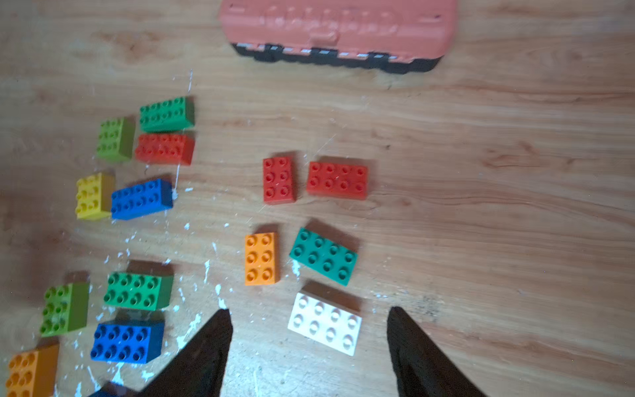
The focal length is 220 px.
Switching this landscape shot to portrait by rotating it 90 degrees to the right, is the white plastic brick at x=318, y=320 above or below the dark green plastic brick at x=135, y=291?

below

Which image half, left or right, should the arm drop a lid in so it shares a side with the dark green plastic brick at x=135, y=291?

left

